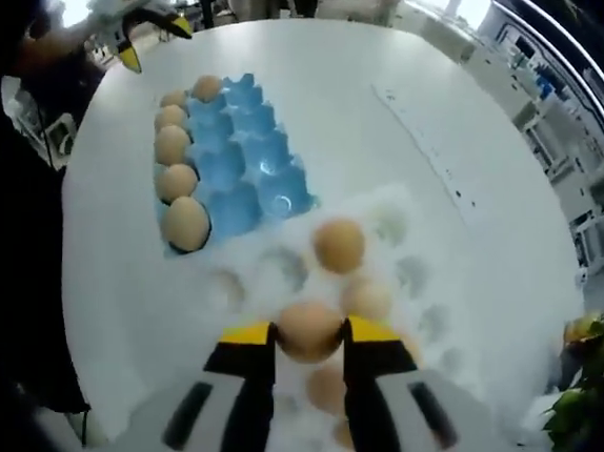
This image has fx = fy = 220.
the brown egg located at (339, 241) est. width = 3.9 cm
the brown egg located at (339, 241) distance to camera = 16.3 cm
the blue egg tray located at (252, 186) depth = 18.7 cm
